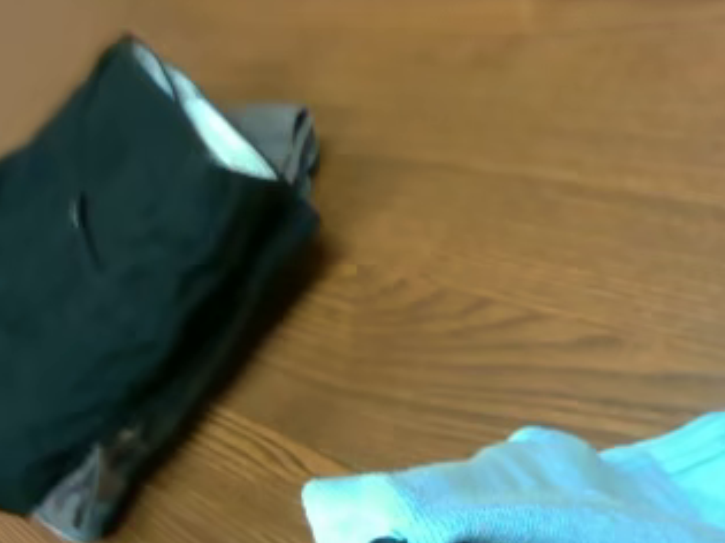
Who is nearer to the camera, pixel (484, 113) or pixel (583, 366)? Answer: Pixel (583, 366)
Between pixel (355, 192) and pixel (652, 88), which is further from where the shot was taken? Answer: Pixel (355, 192)
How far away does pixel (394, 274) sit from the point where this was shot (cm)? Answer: Roughly 48.8 cm
